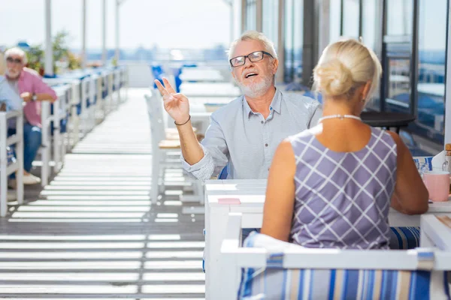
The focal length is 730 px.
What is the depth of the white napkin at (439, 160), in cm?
218.8
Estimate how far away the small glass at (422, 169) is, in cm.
227.0
